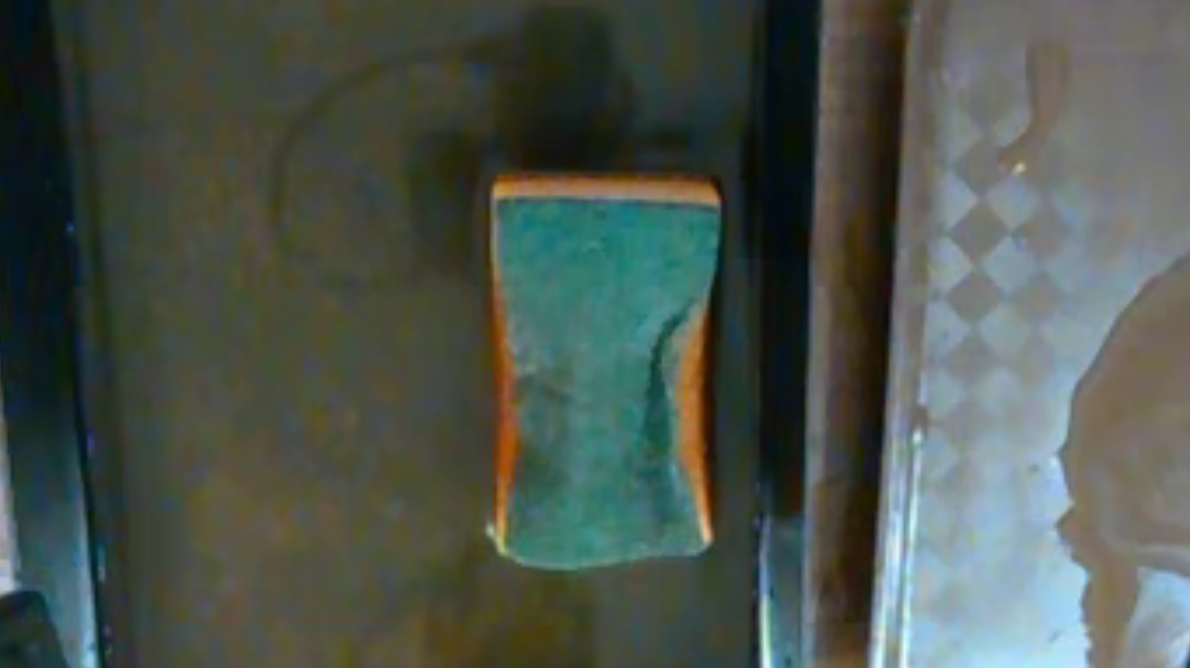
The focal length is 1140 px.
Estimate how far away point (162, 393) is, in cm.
29.8
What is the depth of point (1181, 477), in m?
0.32
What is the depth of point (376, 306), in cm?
29.8
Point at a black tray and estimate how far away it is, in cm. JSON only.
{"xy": [183, 141], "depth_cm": 28.8}
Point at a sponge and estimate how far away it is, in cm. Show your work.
Location: (603, 365)
Opposite edges: (599, 569), (606, 177)
Apparent span = √((606 - 599)² + (569 - 177)²) = 392 px
Actual span ≈ 9.9 cm
Distance = focal length × actual span / apparent span = 1140 × 9.9 / 392 = 28.8 cm
